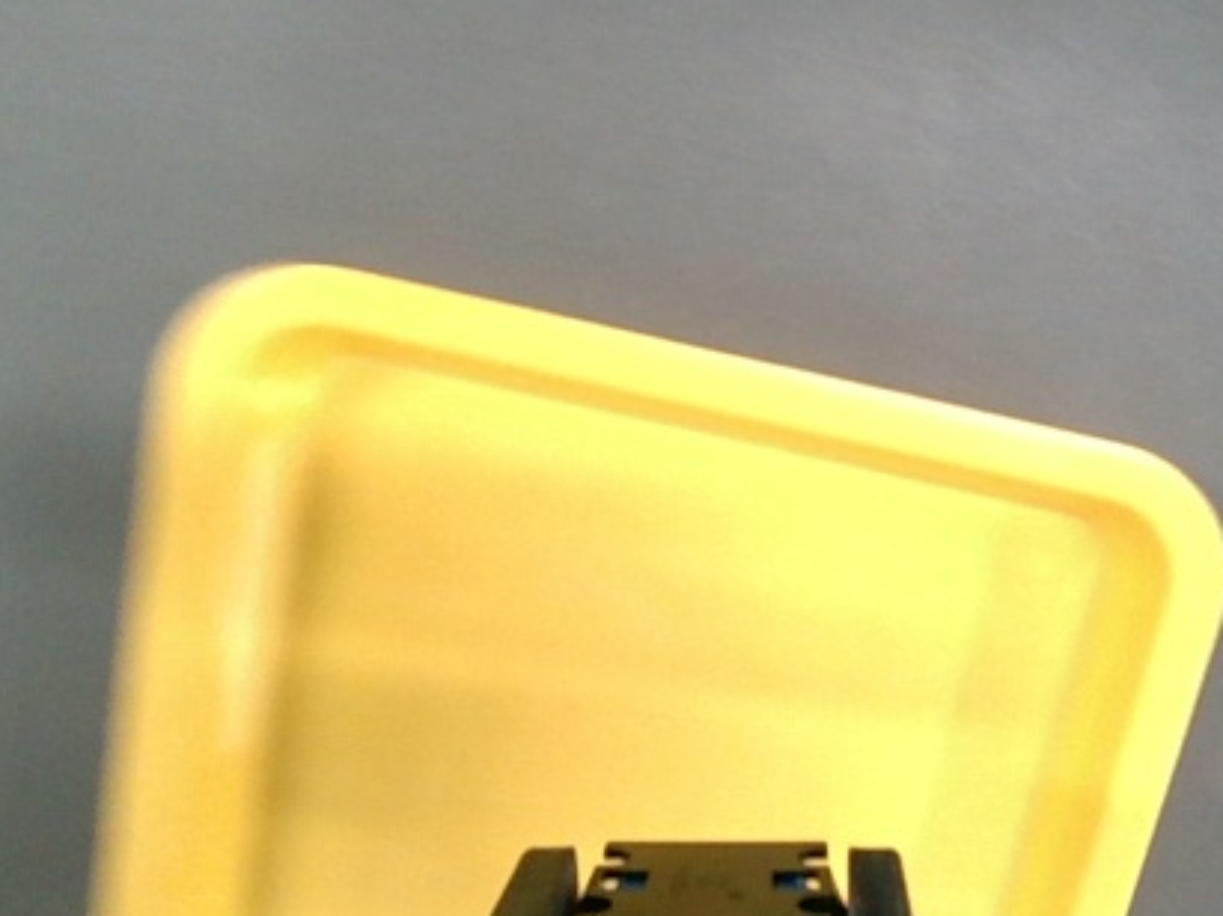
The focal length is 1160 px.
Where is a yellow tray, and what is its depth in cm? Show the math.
Position in the image: (498, 578)
Edges: (123, 651), (1169, 772)
Apparent span = √((1169 - 123)² + (772 - 651)²) = 1053 px
Physical span ≈ 26.7 cm
Distance = focal length × physical span / apparent span = 1160 × 26.7 / 1053 = 29.4 cm
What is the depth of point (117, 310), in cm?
29.5
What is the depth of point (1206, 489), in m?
0.311
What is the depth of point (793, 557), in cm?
31.1
